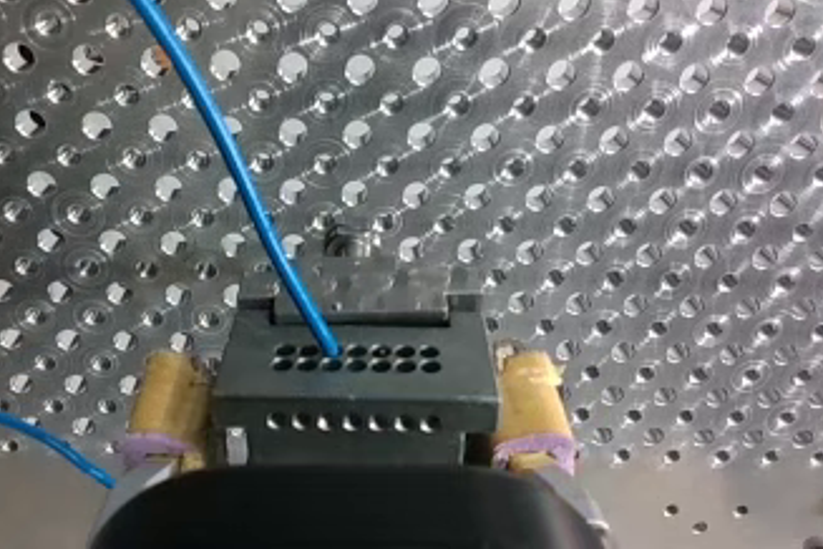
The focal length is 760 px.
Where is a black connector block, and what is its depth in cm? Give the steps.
Position in the image: (351, 386)
Edge pixels: (215, 380), (494, 380)
Size in pixels = 494 - 215 = 279 px
True size ≈ 4.2 cm
Distance from the camera = focal length × true size / size in pixels = 760 × 4.2 / 279 = 11.4 cm
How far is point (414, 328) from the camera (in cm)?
12.3
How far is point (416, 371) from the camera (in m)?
0.114
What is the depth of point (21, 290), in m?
0.259
